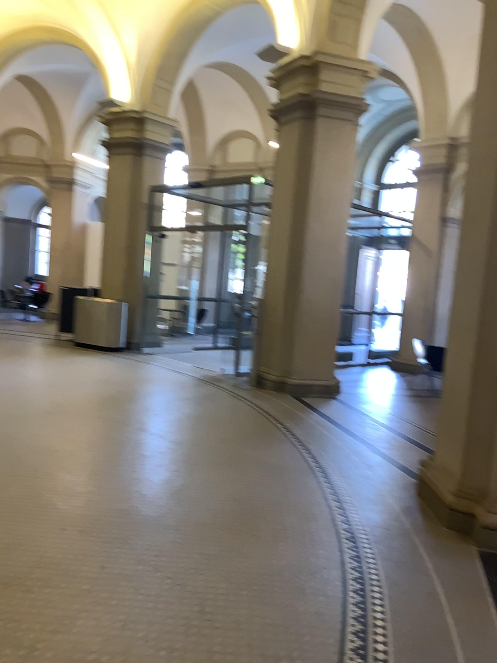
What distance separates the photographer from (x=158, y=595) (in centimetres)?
264

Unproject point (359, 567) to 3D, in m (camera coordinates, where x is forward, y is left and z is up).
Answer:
(3.07, -0.63, -1.36)

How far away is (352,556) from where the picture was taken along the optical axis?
3.18 metres

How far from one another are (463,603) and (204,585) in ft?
4.33

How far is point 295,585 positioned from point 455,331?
1969 millimetres

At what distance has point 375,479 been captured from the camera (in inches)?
175

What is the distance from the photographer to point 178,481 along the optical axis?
4.10 metres

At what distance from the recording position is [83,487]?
385 centimetres

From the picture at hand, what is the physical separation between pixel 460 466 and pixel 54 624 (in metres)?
2.70

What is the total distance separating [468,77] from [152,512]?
148 inches

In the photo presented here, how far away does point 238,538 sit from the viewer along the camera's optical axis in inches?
129

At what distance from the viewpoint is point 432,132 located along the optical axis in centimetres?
421

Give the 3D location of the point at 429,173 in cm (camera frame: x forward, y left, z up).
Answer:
(429, -142, 118)

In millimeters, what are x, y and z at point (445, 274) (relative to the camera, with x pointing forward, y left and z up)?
(4086, -1469, 369)

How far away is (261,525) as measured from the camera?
137 inches

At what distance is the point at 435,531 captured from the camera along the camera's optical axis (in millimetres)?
3602

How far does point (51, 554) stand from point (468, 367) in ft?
9.04
